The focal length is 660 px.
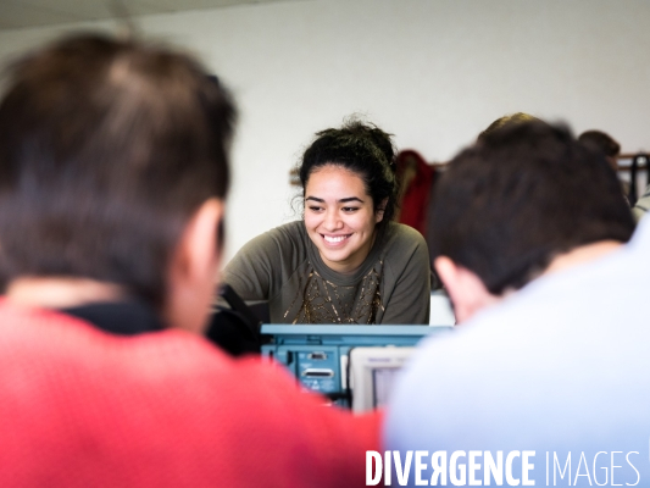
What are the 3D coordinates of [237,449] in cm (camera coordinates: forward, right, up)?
(43, -6, -14)

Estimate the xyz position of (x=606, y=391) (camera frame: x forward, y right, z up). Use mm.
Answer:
(519, 222, -116)

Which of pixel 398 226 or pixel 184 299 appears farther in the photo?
pixel 398 226

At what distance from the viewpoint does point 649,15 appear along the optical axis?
317 cm

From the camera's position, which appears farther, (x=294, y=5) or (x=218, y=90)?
(x=294, y=5)

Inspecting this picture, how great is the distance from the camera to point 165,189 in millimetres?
479

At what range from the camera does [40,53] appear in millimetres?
500

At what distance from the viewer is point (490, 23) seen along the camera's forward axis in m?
3.35

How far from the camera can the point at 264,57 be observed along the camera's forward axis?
3719 millimetres

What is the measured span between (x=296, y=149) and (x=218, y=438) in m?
3.31

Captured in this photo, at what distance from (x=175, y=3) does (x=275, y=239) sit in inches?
99.6

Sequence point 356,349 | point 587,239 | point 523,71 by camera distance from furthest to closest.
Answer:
point 523,71 > point 356,349 > point 587,239

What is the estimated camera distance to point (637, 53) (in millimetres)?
3188

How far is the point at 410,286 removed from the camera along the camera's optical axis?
1615 mm

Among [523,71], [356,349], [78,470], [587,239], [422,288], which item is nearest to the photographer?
[78,470]

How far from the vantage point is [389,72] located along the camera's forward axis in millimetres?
3510

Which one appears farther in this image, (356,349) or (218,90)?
(356,349)

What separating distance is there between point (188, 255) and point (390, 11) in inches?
129

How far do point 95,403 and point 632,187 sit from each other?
126 inches

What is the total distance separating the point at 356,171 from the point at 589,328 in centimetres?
111

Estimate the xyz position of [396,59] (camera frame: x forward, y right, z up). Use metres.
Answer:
(3.50, 0.38, 0.99)

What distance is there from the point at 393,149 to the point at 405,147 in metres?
1.85

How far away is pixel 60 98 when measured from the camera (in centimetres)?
46
